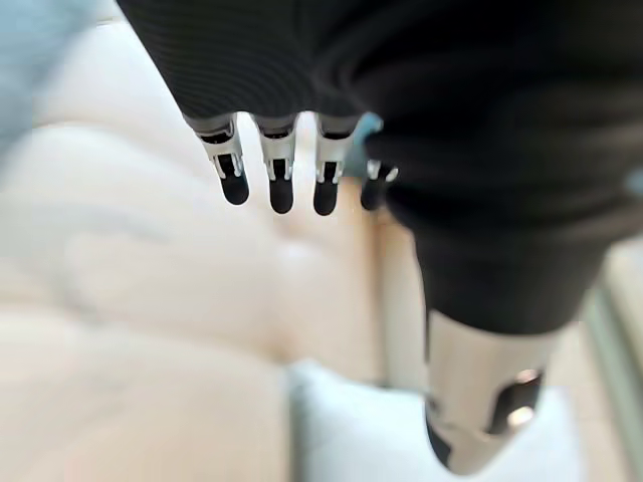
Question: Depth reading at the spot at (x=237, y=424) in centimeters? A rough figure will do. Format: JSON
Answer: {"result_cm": 29}

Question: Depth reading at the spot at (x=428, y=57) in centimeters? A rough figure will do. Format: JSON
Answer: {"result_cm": 4}

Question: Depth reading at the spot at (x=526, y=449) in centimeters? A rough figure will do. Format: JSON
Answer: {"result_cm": 36}

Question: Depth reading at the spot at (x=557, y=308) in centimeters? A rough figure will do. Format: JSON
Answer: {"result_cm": 6}

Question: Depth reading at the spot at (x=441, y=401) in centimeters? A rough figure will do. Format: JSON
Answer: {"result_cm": 9}

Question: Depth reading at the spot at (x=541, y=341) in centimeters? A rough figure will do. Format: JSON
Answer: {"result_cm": 7}

